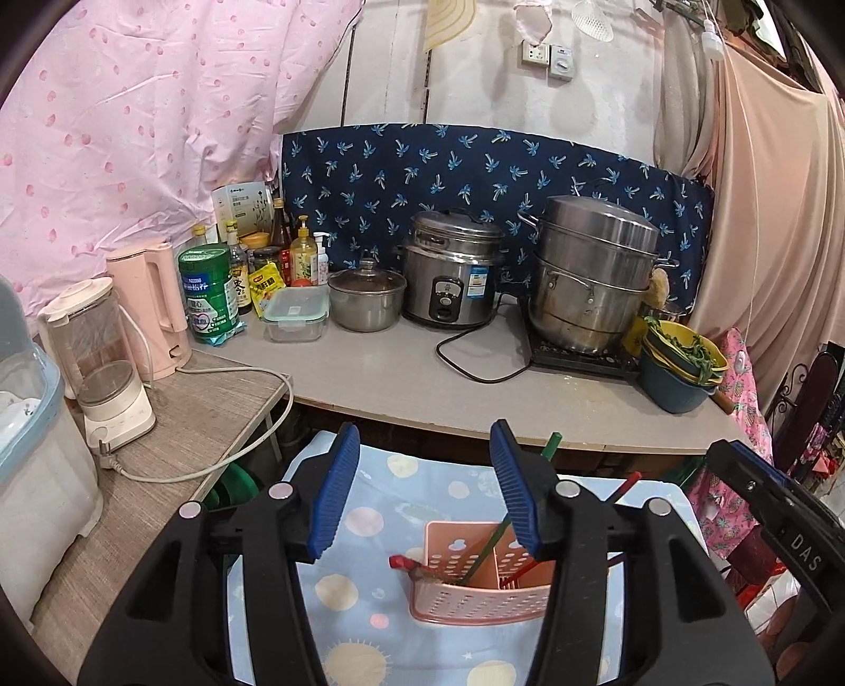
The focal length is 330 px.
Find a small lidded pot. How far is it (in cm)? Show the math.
Location: (367, 298)
Endpoints: (329, 287), (402, 302)
Apparent size = √((402 − 329)² + (302 − 287)²) = 75 px
True size ≈ 17.5 cm
Distance = focal length × true size ÷ apparent size = 330 × 17.5 ÷ 75 = 77.0 cm
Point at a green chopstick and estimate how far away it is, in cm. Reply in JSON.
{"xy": [486, 550], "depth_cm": 23.9}
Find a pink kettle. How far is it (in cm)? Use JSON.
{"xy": [153, 301], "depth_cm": 41.1}
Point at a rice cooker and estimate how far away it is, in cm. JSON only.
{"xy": [454, 275], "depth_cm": 71.4}
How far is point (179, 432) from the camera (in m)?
0.370
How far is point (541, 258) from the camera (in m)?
0.663
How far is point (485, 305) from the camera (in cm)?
78.8
